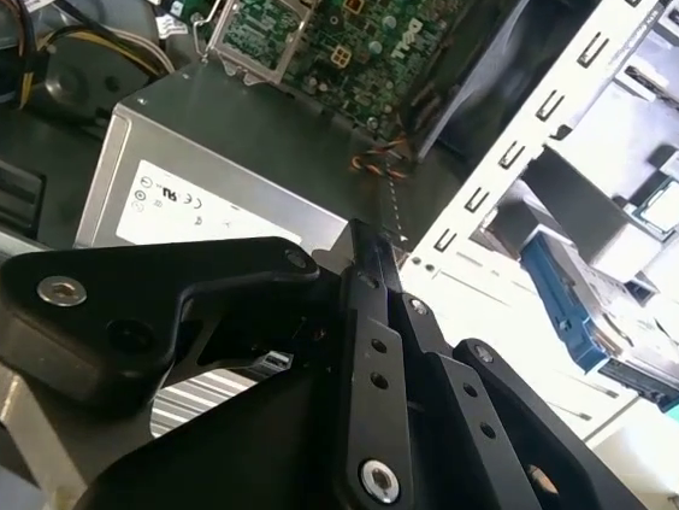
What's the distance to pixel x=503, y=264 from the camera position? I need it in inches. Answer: ~16.2 inches
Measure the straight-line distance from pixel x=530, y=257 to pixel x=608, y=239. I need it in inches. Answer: ~4.3 inches
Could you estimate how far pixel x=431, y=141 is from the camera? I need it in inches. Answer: ~7.8 inches
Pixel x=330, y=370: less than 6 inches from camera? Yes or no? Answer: yes
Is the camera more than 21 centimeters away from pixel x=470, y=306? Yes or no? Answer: yes
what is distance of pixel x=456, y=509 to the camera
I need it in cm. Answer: ~6.9 centimeters
